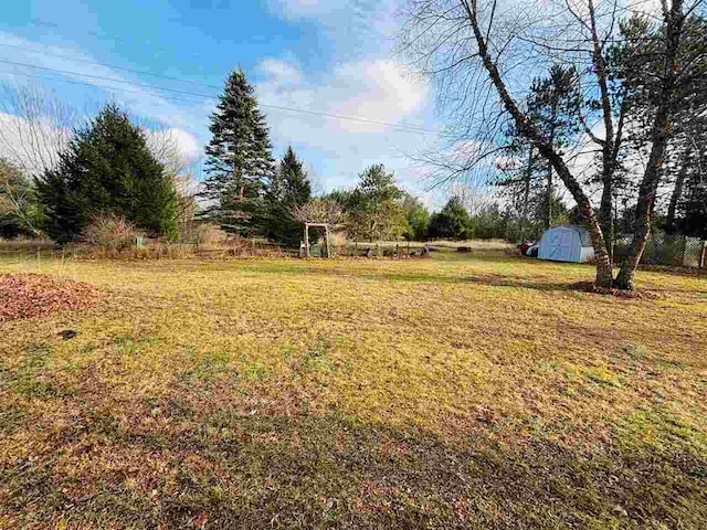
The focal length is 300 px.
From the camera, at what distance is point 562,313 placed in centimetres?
526

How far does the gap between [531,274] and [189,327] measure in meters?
9.97

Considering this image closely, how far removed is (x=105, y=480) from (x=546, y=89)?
8.93 meters

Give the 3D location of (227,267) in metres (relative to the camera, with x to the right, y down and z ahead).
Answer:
(-4.41, 0.10, 10.55)

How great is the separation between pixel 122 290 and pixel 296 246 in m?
11.6

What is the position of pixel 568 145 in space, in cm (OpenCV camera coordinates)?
(487, -272, 686)

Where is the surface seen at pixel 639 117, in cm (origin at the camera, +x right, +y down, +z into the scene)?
(718, -371, 761)

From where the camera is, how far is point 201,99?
14297 mm

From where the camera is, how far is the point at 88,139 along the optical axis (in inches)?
535

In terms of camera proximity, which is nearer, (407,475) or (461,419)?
(407,475)

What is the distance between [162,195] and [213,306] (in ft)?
38.7

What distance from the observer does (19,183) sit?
18.2 metres

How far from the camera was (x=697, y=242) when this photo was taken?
11.9 meters

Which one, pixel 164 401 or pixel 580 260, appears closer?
pixel 164 401

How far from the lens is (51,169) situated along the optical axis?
1645 centimetres

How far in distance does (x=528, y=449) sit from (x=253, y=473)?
1.67 m

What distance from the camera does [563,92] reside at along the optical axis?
616cm

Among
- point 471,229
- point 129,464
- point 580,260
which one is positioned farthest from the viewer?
point 471,229

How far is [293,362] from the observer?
310 cm

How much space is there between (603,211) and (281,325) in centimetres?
944

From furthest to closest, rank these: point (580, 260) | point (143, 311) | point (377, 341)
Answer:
point (580, 260) → point (143, 311) → point (377, 341)

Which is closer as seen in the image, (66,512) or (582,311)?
(66,512)

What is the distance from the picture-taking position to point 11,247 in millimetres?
15195
